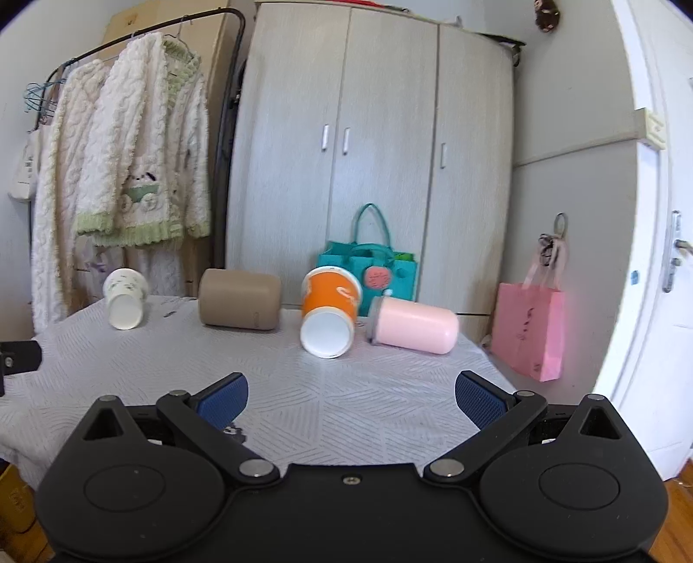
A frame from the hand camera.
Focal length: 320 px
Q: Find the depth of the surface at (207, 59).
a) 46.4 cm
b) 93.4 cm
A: b) 93.4 cm
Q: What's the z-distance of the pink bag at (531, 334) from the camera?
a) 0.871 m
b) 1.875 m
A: a) 0.871 m
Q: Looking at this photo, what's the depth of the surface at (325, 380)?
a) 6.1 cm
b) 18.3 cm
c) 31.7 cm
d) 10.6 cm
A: c) 31.7 cm
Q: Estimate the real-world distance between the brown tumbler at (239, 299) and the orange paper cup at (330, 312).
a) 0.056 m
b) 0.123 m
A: b) 0.123 m
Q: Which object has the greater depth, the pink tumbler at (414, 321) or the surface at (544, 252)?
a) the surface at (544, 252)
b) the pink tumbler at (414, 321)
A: a) the surface at (544, 252)
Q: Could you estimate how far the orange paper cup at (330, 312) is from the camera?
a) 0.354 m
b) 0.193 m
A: a) 0.354 m
